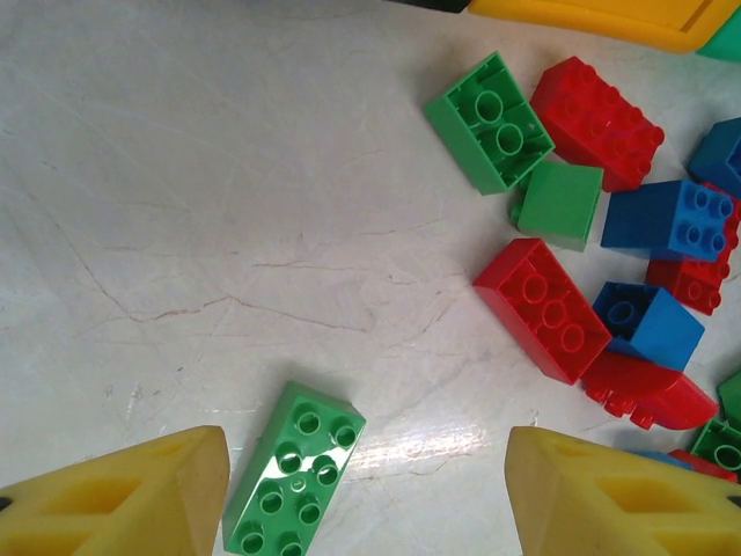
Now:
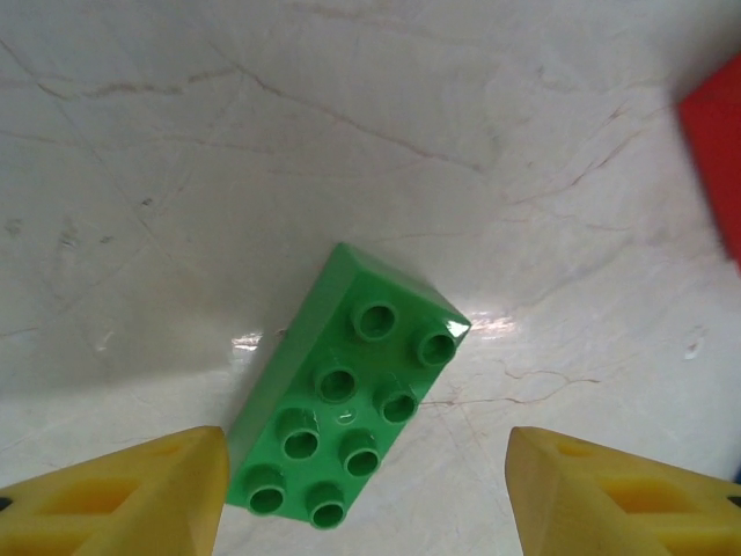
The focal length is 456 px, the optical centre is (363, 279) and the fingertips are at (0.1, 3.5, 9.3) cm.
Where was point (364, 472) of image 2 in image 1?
[311, 520]
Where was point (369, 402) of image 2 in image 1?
[310, 473]
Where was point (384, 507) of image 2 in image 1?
out of view
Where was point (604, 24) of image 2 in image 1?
[421, 250]
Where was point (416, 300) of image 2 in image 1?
[332, 408]
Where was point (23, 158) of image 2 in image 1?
[118, 353]
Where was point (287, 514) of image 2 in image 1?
[266, 553]
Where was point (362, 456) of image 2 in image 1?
[310, 509]
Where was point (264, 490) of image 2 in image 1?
[251, 536]
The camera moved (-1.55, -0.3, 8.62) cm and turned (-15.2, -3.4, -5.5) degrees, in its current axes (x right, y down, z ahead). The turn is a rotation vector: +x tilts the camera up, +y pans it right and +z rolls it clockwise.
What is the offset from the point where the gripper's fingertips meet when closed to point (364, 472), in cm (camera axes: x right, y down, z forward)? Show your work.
In image 1: (311, 520)
Lens distortion: small
Corrected for the turn = (311, 520) rotated by (15.2, 3.4, 5.5) degrees = (327, 377)
Parallax in y = 377 − 472 = -95 px
Pixels from centre = 377 − 279 = 98 px
Depth = (focal length × move down − pixels from centre × move ahead) ÷ parallax = (456 × (-0.3) − 98 × 8.62) ÷ (-95) = (-136.8 − 844.76) ÷ (-95) = -981.56 ÷ (-95) = 10.3 cm
Right of the camera = (x − centre x) × depth ÷ focal length = (364 − 363) × 10.3 ÷ 456 = 0.0 cm
Down from the camera = (y − centre y) × depth ÷ focal length = (472 − 279) × 10.3 ÷ 456 = 4.4 cm
From the fingertips = (right, down, depth) − fingertips = (0.0, 4.4, 10.3) − (0.1, 3.5, 9.3) = (-0.1, 0.9, 1.0) cm
Between the fingers? maybe
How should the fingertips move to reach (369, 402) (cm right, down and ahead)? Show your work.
In image 1: (310, 473)
Lens distortion: small
Corrected for the turn = (310, 473) rotated by (15.2, 3.4, 5.5) degrees = (329, 337)
Parallax in y = 337 − 402 = -65 px
Pixels from centre = 337 − 279 = 58 px
Depth = (focal length × move down − pixels from centre × move ahead) ÷ parallax = (456 × (-0.3) − 58 × 8.62) ÷ (-65) = (-136.8 − 499.96) ÷ (-65) = -636.76 ÷ (-65) = 9.8 cm
Right of the camera = (x − centre x) × depth ÷ focal length = (369 − 363) × 9.8 ÷ 456 = 0.1 cm
Down from the camera = (y − centre y) × depth ÷ focal length = (402 − 279) × 9.8 ÷ 456 = 2.6 cm
From the fingertips = (right, down, depth) − fingertips = (0.1, 2.6, 9.8) − (0.1, 3.5, 9.3) = (0.0, -0.9, 0.5) cm
Between the fingers? maybe
